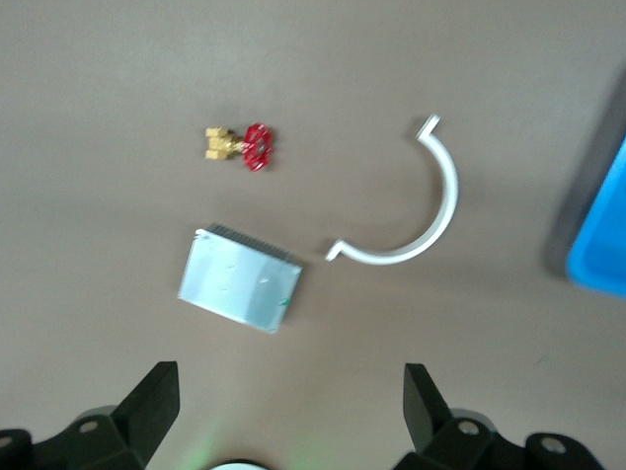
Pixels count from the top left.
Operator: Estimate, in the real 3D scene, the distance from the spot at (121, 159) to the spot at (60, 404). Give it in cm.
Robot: 41.5
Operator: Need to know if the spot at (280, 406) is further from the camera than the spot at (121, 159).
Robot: yes
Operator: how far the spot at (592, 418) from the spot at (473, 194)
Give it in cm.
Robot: 37.1
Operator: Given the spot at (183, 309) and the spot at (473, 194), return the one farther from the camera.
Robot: spot at (183, 309)
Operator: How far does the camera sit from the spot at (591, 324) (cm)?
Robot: 48.3
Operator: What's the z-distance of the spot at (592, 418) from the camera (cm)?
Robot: 52.3
